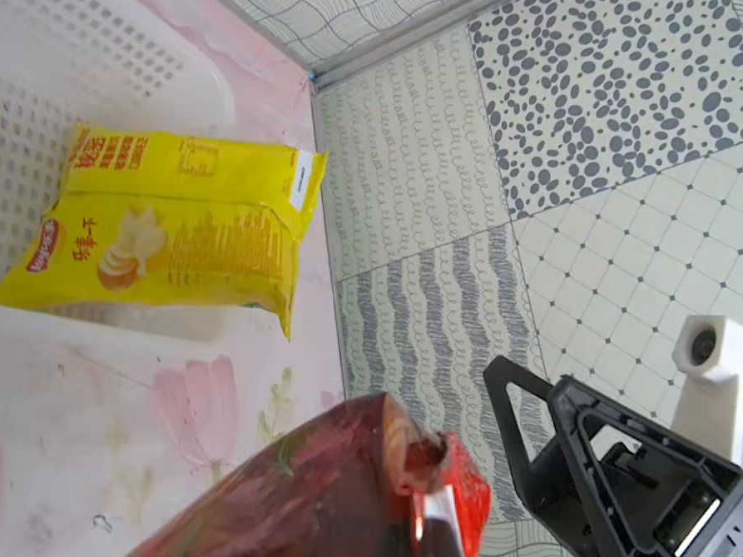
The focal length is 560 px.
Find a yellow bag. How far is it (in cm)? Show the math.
Position in the image: (175, 221)
Endpoints: (149, 303), (167, 134)
Span in pixels = √((167 − 149)² + (303 − 134)²) = 170 px
Real span ≈ 13.4 cm
Distance = focal length × real span ÷ span in pixels = 560 × 13.4 ÷ 170 = 44.1 cm
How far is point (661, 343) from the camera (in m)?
0.669
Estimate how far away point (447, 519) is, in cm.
8.7
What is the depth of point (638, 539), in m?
0.226
